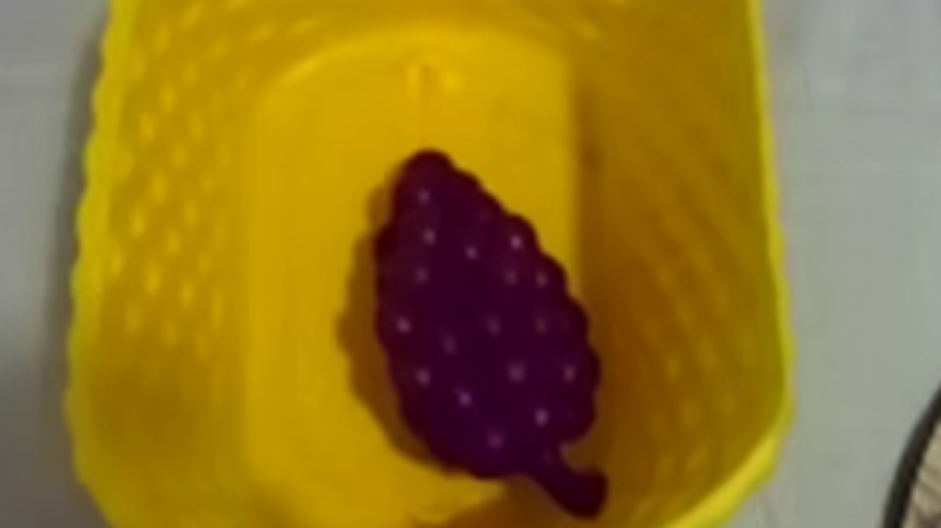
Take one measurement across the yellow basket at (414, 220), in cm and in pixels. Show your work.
True span ≈ 19.2 cm
Edges: (79, 220), (775, 220)
Span in the image = 775 - 79 = 696 px
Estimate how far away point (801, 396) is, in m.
0.411
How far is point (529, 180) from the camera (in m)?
0.414
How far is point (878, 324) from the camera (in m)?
0.419
